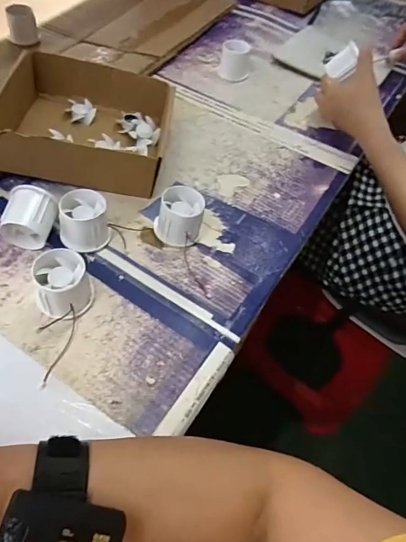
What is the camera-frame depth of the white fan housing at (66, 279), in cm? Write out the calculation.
Opposite edges: (60, 248), (60, 318)
True size parallel to the image plane ≈ 7.1 cm
Size in the image = 318 - 248 = 70 px
Focal length ≈ 390 px
Depth = focal length × true size / size in the image = 390 × 7.1 / 70 = 39.6 cm
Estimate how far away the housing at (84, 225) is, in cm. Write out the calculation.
Opposite edges: (84, 188), (84, 253)
True size parallel to the image plane ≈ 7.4 cm
Size in the image = 253 - 188 = 65 px
Depth = focal length × true size / size in the image = 390 × 7.4 / 65 = 44.4 cm
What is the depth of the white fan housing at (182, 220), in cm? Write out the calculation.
Opposite edges: (179, 185), (179, 247)
True size parallel to the image plane ≈ 7.4 cm
Size in the image = 247 - 185 = 62 px
Depth = focal length × true size / size in the image = 390 × 7.4 / 62 = 46.5 cm
